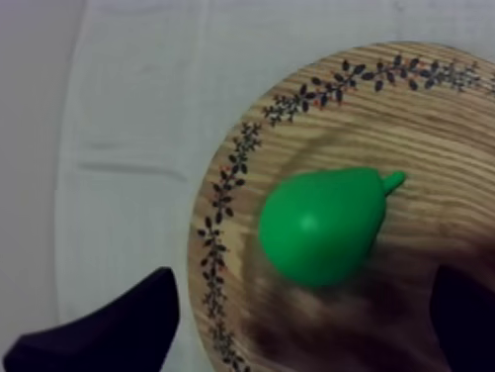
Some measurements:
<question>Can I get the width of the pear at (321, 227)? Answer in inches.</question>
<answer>2.8 in</answer>
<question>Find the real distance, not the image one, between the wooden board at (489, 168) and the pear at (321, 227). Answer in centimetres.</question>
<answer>11.9 cm</answer>
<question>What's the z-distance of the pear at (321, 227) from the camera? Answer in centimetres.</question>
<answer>22.2 cm</answer>
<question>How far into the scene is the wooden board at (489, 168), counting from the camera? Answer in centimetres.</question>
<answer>23.1 cm</answer>
